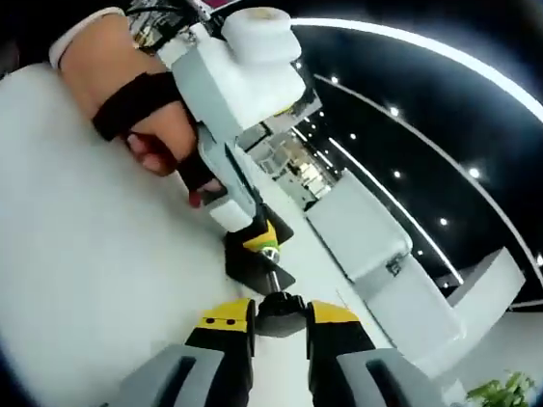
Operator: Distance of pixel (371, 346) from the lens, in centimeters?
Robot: 5.8 cm
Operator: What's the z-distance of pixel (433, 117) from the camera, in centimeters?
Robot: 200.8 cm
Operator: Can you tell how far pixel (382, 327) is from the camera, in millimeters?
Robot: 535 mm
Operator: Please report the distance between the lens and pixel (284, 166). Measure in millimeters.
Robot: 3232 mm
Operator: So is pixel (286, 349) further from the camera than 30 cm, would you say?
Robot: No
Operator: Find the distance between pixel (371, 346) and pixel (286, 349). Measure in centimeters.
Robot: 10.3 cm
